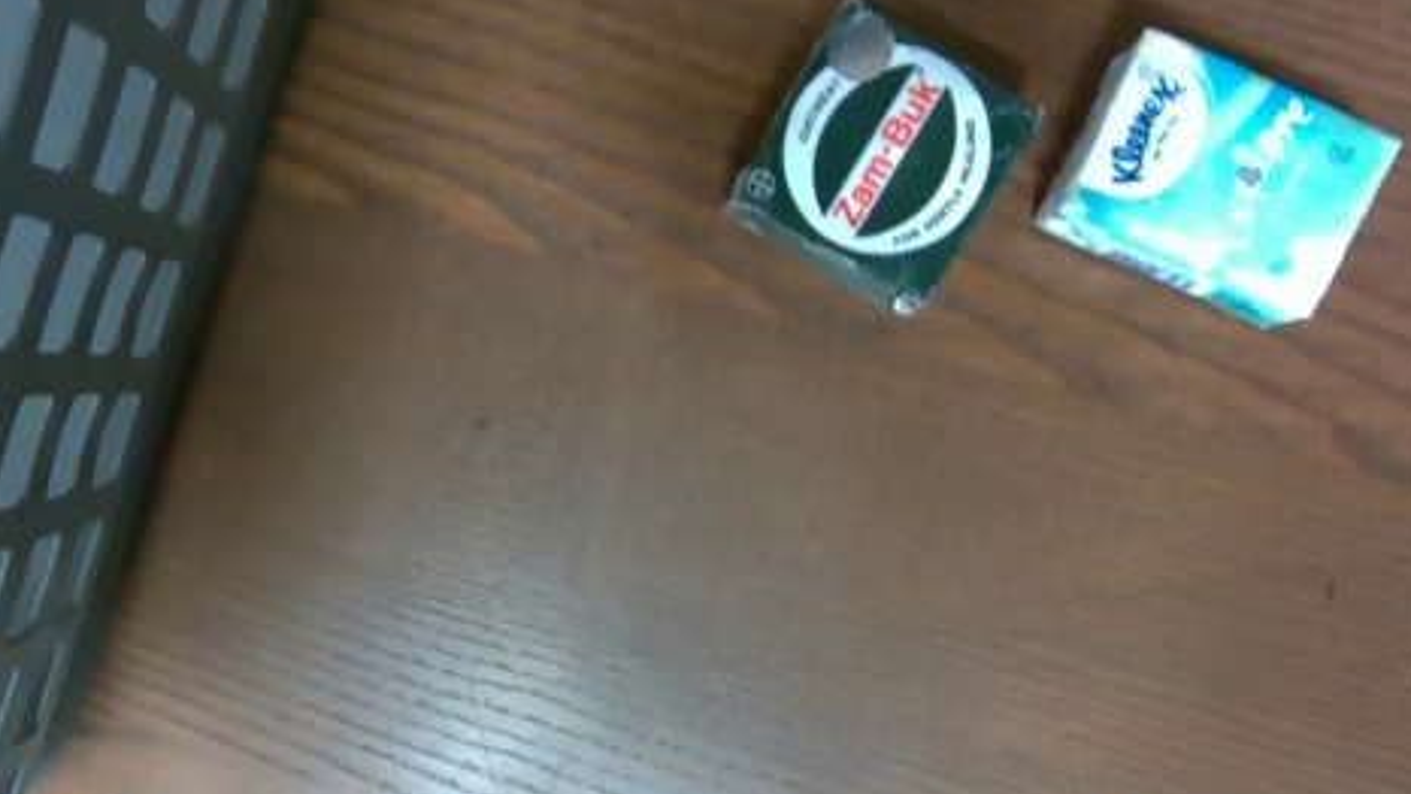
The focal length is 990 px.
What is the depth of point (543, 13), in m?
0.291
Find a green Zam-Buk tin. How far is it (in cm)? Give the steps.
Location: (897, 134)
Opposite edges: (818, 263), (947, 54)
Size in the image = √((947 - 818)² + (263 - 54)²) = 246 px
Physical size ≈ 6.3 cm
Distance = focal length · physical size / size in the image = 990 · 6.3 / 246 = 25.4 cm
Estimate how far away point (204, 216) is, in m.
0.260
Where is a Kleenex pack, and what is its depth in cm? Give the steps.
Location: (1221, 177)
Opposite edges: (1091, 121), (1347, 245)
Size in the image = √((1347 - 1091)² + (245 - 121)²) = 284 px
Physical size ≈ 7.5 cm
Distance = focal length · physical size / size in the image = 990 · 7.5 / 284 = 26.1 cm
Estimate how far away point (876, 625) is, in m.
0.304
